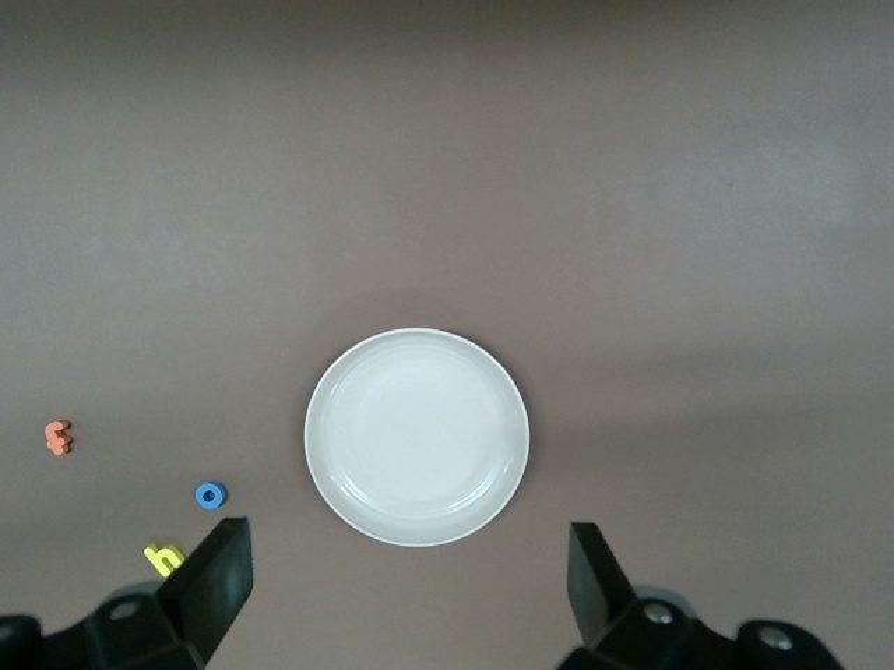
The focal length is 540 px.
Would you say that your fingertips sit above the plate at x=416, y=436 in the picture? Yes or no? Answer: No
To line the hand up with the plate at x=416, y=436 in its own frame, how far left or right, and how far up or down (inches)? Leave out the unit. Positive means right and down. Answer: -1, 3
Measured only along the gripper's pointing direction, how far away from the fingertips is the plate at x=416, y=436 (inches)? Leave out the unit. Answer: 13
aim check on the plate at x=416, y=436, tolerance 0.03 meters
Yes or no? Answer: No
